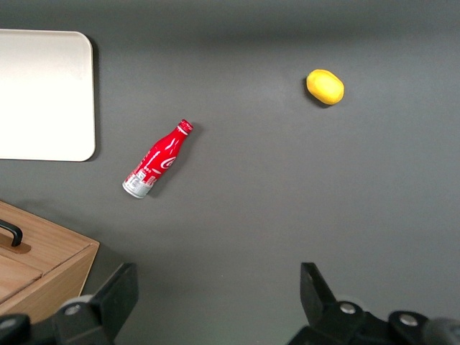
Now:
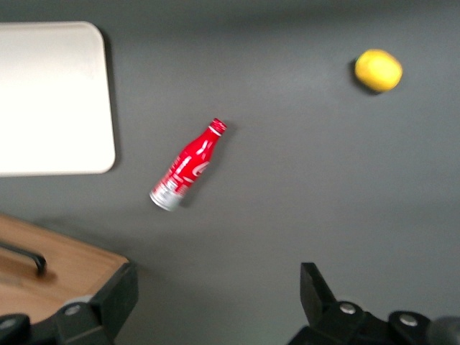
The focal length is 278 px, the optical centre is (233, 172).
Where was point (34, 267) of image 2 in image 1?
[11, 237]
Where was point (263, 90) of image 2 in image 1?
[227, 98]
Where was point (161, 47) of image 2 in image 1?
[141, 56]
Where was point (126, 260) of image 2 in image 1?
[98, 243]
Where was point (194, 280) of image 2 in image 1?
[158, 265]
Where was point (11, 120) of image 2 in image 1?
[5, 111]
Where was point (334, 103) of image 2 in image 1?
[288, 112]
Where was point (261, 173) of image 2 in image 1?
[223, 170]
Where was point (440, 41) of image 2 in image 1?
[378, 66]
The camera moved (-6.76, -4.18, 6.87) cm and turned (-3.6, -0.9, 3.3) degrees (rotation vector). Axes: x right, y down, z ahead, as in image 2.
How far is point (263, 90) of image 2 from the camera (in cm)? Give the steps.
Match in image 1: (227, 98)
Lens distortion: small
With the camera's turn undone = (227, 98) rotated by (3.6, 0.9, -3.3) degrees = (226, 79)
Shift in x = 226 − 263 = -37 px
Pixels from centre = 226 − 233 = -7 px
Depth = (focal length × move right − pixels from centre × move ahead) ÷ shift = (278 × (-6.76) − (-7) × 6.87) ÷ (-37) = (-1879.28 − (-48.09)) ÷ (-37) = -1831.19 ÷ (-37) = 49.5 cm
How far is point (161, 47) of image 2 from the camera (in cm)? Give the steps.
Match in image 1: (141, 56)
Lens distortion: small
With the camera's turn undone = (141, 56) rotated by (3.6, 0.9, -3.3) degrees = (136, 41)
Shift in x = 136 − 161 = -25 px
Pixels from centre = 136 − 233 = -97 px
Depth = (focal length × move right − pixels from centre × move ahead) ÷ shift = (278 × (-6.76) − (-97) × 6.87) ÷ (-25) = (-1879.28 − (-666.39)) ÷ (-25) = -1212.89 ÷ (-25) = 48.5 cm
